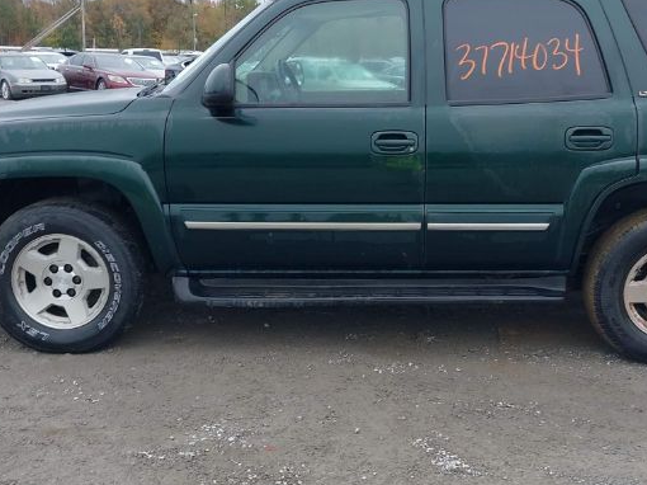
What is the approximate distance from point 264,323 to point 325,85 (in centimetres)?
150

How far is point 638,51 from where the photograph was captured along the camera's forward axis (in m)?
4.06

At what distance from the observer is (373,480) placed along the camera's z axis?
317 centimetres

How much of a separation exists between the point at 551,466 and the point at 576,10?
2.27 meters

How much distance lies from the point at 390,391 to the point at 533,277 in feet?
3.25

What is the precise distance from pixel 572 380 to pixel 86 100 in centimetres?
292

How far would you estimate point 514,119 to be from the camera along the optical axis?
4043 millimetres

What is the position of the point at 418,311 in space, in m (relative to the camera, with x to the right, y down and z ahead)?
(0.58, 0.42, 5.13)

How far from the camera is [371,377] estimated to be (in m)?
4.14

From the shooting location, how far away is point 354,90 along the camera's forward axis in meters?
4.20

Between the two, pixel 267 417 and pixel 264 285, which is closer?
pixel 267 417

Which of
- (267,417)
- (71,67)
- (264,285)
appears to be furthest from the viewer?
(71,67)

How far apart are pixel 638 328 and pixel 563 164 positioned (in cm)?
95

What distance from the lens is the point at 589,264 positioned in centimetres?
430

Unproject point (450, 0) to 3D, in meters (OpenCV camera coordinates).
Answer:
(0.65, -1.22, 4.21)

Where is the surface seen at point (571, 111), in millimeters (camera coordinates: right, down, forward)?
(1210, -641, 4026)

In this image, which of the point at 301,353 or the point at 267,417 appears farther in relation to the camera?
the point at 301,353

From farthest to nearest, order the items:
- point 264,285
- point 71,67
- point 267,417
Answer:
point 71,67 > point 264,285 > point 267,417

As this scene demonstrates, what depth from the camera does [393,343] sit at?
15.1 feet

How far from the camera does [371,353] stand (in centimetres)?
446

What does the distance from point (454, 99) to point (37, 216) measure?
219 cm

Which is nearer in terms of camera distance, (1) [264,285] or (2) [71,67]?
(1) [264,285]

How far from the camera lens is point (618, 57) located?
13.3ft
